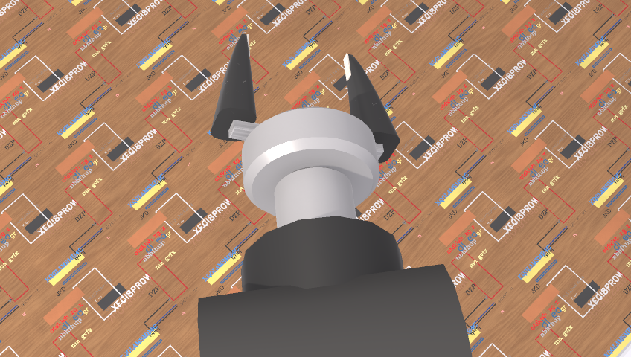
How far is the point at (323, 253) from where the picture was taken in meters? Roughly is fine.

Somewhere near 0.5 m.

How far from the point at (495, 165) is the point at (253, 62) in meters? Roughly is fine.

I get 0.4 m.

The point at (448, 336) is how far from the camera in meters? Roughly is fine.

0.4 m.

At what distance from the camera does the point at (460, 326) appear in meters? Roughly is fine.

Close to 0.4 m.

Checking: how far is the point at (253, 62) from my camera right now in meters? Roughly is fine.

That's 1.7 m.

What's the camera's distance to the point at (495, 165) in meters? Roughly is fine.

Roughly 1.6 m.

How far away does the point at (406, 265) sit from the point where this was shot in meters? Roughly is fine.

Roughly 1.6 m.

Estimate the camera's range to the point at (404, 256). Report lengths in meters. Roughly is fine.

Around 1.6 m.

